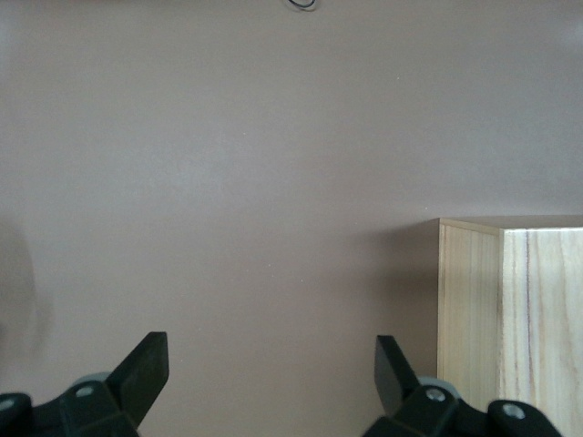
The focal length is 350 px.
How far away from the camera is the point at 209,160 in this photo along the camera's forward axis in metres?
0.642

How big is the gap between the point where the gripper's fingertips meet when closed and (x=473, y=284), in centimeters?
43.9

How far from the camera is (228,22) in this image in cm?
62.3

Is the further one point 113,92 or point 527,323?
point 113,92

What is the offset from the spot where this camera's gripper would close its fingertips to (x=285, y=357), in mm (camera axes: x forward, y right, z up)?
(499, -6, -192)

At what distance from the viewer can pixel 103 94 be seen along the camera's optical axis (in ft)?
2.103

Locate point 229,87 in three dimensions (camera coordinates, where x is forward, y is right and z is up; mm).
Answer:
(631, -117, 242)

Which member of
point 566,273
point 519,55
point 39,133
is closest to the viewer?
point 566,273

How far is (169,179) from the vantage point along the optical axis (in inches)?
25.50

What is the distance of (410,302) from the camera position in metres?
0.647

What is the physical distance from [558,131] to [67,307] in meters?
0.960

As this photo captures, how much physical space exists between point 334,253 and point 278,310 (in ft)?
0.493

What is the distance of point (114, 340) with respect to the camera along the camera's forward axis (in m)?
0.675

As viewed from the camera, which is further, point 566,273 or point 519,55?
point 519,55

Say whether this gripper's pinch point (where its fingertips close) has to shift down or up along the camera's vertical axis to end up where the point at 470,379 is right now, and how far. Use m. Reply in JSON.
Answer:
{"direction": "down", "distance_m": 0.172}

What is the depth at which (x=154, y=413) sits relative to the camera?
0.683 meters

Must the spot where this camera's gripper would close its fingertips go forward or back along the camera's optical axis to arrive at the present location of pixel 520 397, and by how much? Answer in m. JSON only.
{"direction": "forward", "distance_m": 0.273}

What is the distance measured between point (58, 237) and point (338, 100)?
581mm

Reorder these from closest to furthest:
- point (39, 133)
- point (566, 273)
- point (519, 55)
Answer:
point (566, 273), point (519, 55), point (39, 133)

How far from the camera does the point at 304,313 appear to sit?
656 millimetres

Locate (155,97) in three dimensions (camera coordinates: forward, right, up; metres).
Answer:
(0.638, -0.253, 0.226)

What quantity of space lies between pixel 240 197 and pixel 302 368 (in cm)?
34.1

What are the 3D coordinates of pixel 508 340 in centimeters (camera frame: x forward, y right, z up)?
(43.3, 26.5, -14.6)

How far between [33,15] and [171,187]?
15.61 inches

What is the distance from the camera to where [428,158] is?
2.060 feet

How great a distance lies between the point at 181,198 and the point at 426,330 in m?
0.513
